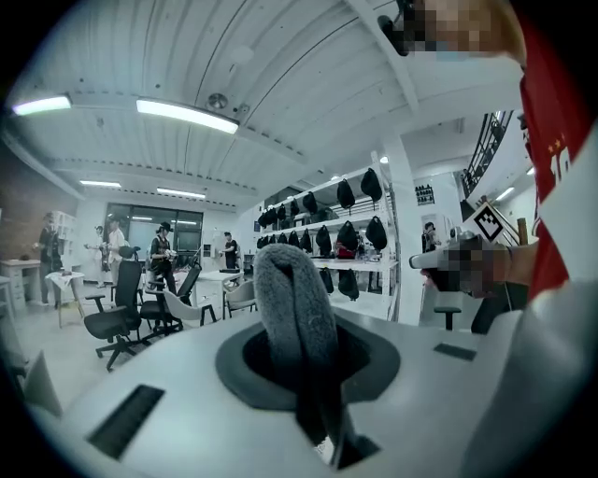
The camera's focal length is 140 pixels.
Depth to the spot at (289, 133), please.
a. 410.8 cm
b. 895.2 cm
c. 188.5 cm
c.
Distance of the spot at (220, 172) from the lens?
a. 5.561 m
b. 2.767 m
b.
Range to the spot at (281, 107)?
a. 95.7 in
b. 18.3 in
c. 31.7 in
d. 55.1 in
d.
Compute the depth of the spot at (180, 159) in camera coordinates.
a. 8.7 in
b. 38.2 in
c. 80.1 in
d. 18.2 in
c.
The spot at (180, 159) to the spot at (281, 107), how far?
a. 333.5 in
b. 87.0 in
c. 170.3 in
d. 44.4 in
b.
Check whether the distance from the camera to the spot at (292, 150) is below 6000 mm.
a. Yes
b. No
a.
